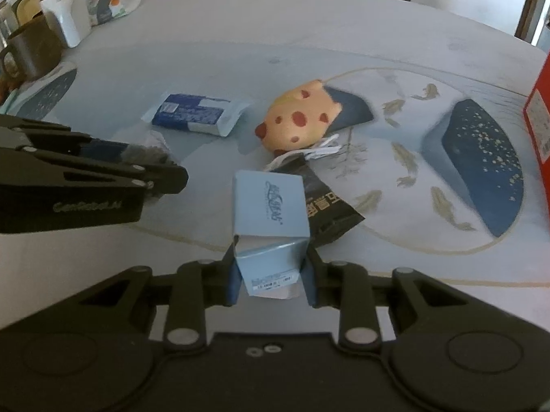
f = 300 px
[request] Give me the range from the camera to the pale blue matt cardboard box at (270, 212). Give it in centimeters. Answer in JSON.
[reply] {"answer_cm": 10.9}
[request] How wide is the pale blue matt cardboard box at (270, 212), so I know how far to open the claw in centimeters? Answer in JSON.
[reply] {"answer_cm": 2.8}
